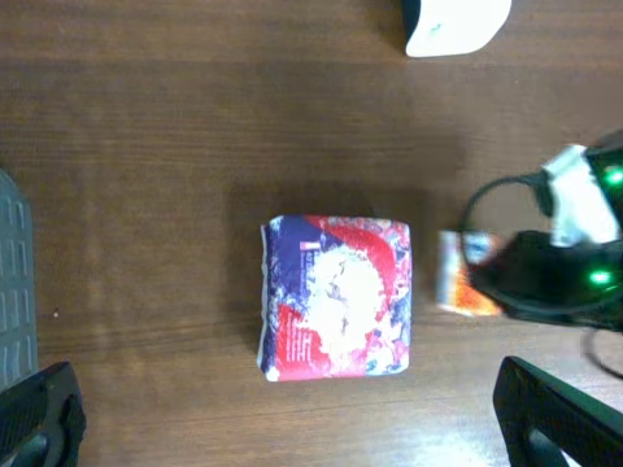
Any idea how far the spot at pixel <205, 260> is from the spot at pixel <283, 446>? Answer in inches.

Approximately 7.3 inches.

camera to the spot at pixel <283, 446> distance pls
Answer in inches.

Approximately 15.2 inches.

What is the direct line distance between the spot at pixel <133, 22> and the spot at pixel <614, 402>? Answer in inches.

Approximately 24.3 inches.

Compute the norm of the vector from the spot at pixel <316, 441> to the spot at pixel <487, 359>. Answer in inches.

Approximately 7.4 inches.

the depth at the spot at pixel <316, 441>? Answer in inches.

Approximately 15.4 inches.

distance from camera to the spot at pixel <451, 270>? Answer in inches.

Approximately 16.0 inches.

